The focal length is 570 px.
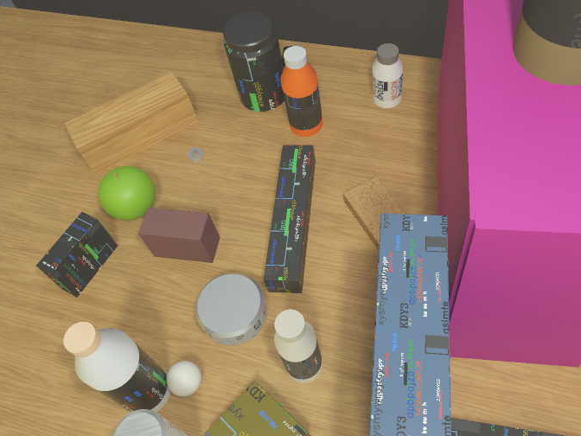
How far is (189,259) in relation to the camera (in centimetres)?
77.1

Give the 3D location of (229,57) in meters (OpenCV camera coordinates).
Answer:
(-0.086, -0.228, 0.819)

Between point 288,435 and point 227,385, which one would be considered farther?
point 227,385

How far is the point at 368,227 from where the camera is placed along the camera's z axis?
0.738m

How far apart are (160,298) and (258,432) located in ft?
0.741

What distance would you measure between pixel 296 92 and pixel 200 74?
0.248 metres

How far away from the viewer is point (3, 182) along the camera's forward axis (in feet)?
2.924

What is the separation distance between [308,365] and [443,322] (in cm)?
23.9

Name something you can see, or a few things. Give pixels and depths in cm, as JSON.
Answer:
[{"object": "ball", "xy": [183, 378], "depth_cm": 64.9}, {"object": "can", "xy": [231, 309], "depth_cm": 68.9}, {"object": "bottle", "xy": [117, 367], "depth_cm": 56.3}, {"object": "block", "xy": [131, 122], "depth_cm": 84.0}]

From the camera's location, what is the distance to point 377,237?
0.729 m

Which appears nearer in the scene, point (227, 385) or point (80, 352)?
point (80, 352)

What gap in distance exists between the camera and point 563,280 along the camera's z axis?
466 millimetres

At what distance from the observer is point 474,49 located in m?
0.511

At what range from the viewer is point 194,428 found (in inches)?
25.81

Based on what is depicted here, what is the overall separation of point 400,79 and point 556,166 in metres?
0.429

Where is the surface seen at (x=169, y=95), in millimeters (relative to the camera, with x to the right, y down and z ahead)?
(-180, -182, 858)

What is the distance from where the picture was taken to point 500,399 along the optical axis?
0.626 meters

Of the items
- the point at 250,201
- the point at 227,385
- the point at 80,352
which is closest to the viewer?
the point at 80,352
